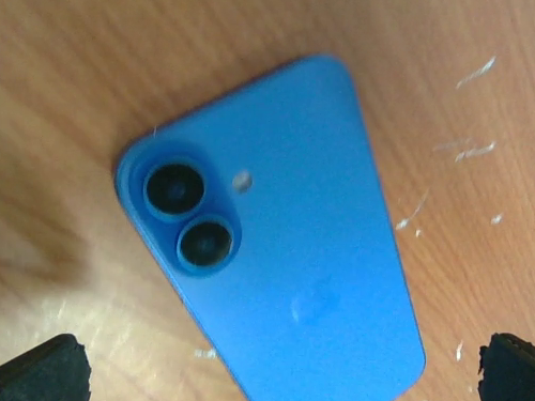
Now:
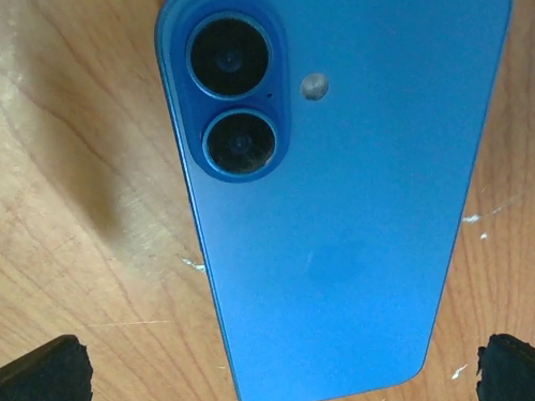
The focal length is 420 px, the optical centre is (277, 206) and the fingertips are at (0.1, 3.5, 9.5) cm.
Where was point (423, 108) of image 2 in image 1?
[325, 163]
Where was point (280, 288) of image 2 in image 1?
[280, 341]
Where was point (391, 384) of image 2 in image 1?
[408, 386]
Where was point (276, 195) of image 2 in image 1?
[248, 270]
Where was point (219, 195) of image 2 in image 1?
[205, 287]
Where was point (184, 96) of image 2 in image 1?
[153, 226]
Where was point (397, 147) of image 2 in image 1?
[321, 194]
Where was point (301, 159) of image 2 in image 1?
[255, 235]
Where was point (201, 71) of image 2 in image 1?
[159, 204]
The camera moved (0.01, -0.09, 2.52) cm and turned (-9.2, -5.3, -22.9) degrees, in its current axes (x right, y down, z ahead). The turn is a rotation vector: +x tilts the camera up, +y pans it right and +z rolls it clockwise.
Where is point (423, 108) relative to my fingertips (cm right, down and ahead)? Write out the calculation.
Same point in image 1: (325, 163)
Lens distortion: small
Without the rotation = (325, 163) rotated by (9.2, 5.3, 22.9) degrees = (393, 125)
Shift in x = 393 - 423 = -30 px
Pixels from centre = 393 - 277 = 116 px
Depth = (focal length * move right - pixels from centre * move ahead) / shift = (420 * 0.01 - 116 * 2.52) / (-30) = (4.2 - 292.32) / (-30) = -288.12 / (-30) = 9.6 cm
Right of the camera = (x - centre x) * depth / focal length = (423 - 277) * 9.6 / 420 = 3.3 cm
Down from the camera = (y - centre y) * depth / focal length = (108 - 206) * 9.6 / 420 = -2.2 cm
Offset = (right, down, depth) - fingertips = (3.3, -2.2, 9.6) - (0.1, 3.5, 9.5) = (3.2, -5.7, 0.1) cm
Between the fingers? no
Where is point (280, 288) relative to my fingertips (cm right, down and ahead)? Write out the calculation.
Same point in image 1: (280, 341)
Lens distortion: small
Without the rotation = (280, 341) rotated by (9.2, 5.3, 22.9) degrees = (279, 270)
Shift in y = 270 - 288 = -18 px
Pixels from centre = 270 - 206 = 64 px
Depth = (focal length * move down - pixels from centre * move ahead) / shift = (420 * (-0.09) - 64 * 2.52) / (-18) = (-37.8 - 161.28) / (-18) = -199.08 / (-18) = 11.1 cm
Right of the camera = (x - centre x) * depth / focal length = (280 - 277) * 11.1 / 420 = 0.1 cm
Down from the camera = (y - centre y) * depth / focal length = (288 - 206) * 11.1 / 420 = 2.2 cm
Offset = (right, down, depth) - fingertips = (0.1, 2.2, 11.1) - (0.1, 3.5, 9.5) = (0.0, -1.3, 1.6) cm
Between the fingers? no
